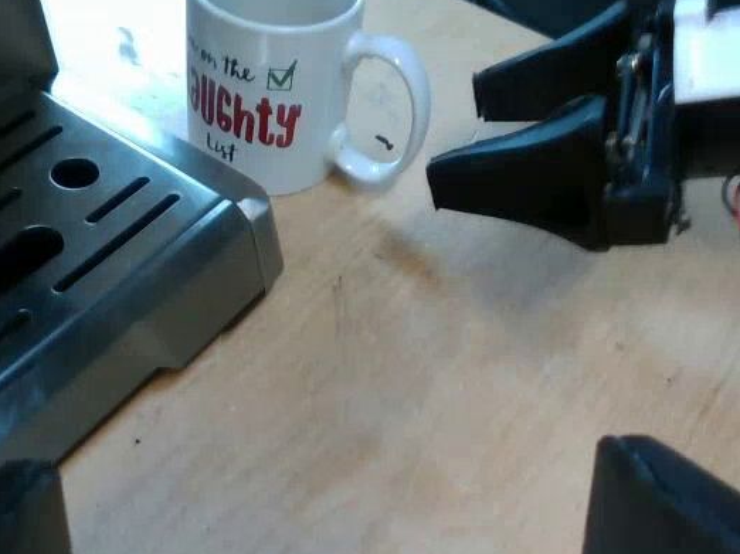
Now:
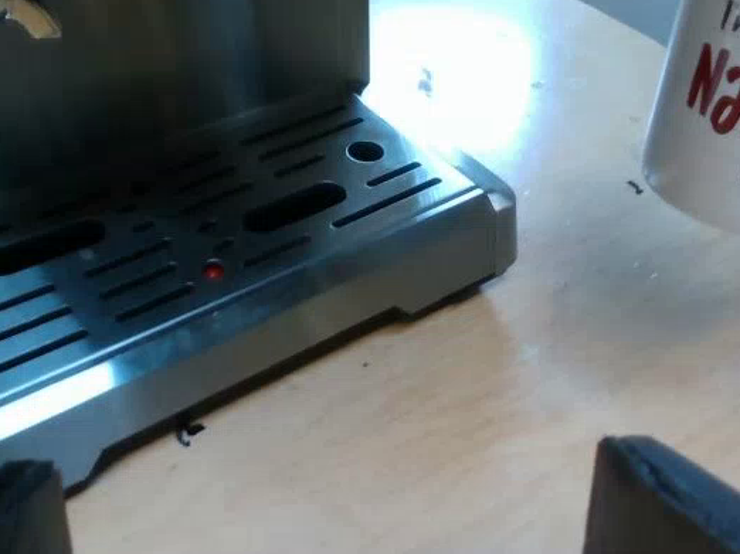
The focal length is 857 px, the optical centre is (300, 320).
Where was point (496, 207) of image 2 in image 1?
[251, 216]
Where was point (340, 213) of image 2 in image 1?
[62, 269]
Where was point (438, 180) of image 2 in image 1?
[175, 197]
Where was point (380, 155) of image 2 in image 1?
[95, 175]
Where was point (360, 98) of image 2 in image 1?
[51, 96]
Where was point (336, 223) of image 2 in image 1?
[59, 285]
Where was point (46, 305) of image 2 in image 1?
out of view
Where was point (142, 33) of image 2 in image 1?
out of view
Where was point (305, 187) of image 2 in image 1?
[6, 241]
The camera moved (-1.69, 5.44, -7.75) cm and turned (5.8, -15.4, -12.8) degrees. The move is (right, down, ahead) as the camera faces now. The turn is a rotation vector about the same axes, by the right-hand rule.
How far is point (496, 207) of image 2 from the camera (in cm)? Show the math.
Match in image 1: (251, 216)
Lens distortion: small
Corrected for the turn = (251, 216) rotated by (-5.8, 15.4, 12.8) degrees = (497, 319)
Parallax in y = 319 - 207 = 112 px
Pixels from centre = 319 - 320 = -1 px
Depth = (focal length × move down - pixels from centre × move ahead) / parallax = (857 × 5.44 - (-1) × (-7.75)) / 112 = (4662.08 - 7.75) / 112 = 4654.33 / 112 = 41.6 cm
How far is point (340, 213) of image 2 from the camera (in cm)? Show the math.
Match in image 1: (62, 269)
Lens distortion: small
Corrected for the turn = (62, 269) rotated by (-5.8, 15.4, 12.8) degrees = (304, 332)
Parallax in y = 332 - 213 = 119 px
Pixels from centre = 332 - 320 = 12 px
Depth = (focal length × move down - pixels from centre × move ahead) / parallax = (857 × 5.44 - 12 × (-7.75)) / 119 = (4662.08 - (-93)) / 119 = 4755.08 / 119 = 40.0 cm
